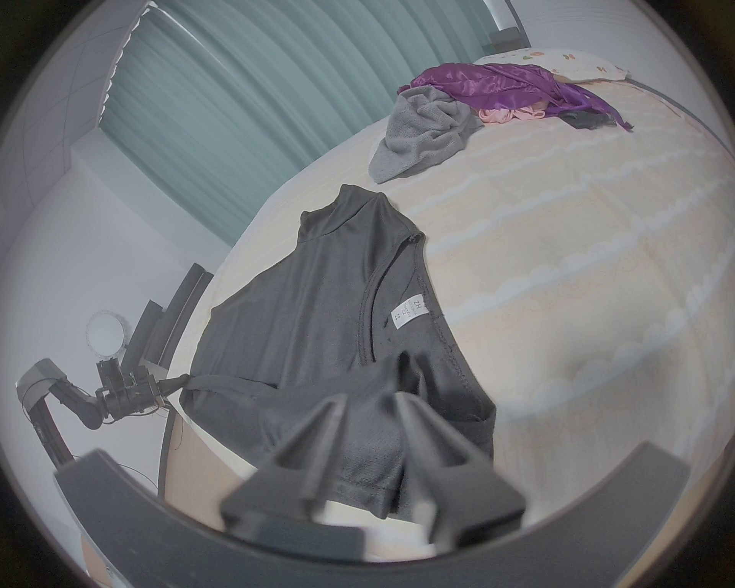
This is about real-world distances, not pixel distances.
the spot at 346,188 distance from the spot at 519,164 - 309 millimetres.
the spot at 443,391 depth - 119 millimetres.
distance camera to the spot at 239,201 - 1757 millimetres.
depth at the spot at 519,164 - 183 millimetres.
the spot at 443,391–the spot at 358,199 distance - 312 millimetres.
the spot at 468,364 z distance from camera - 122 millimetres.
